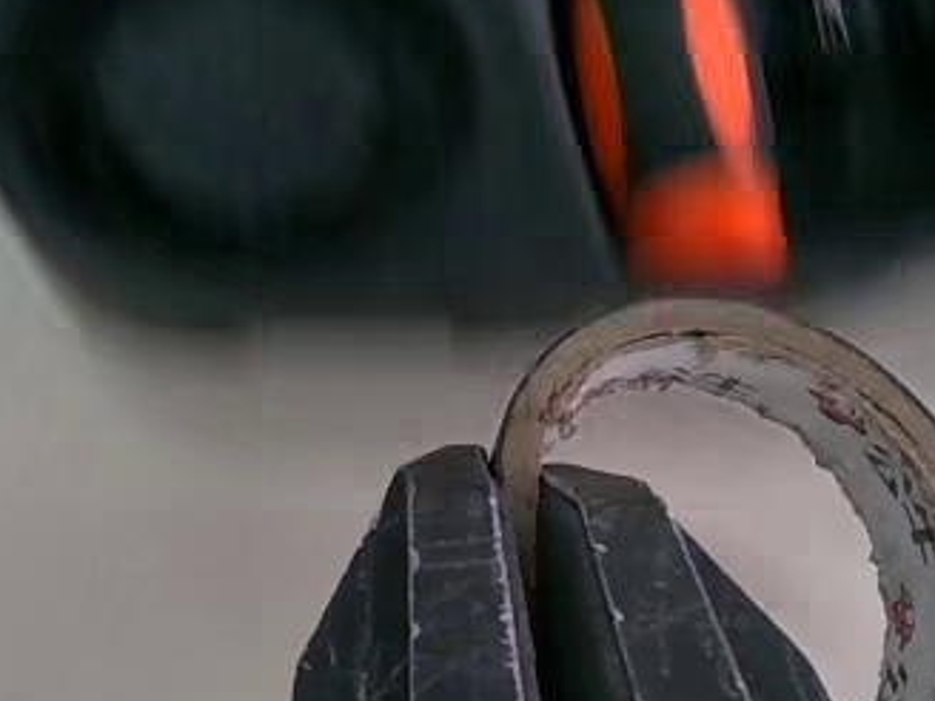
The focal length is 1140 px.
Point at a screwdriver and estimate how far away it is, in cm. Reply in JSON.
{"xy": [662, 38], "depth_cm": 15.0}
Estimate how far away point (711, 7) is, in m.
0.152
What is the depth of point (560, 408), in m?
0.126
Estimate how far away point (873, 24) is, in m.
0.166
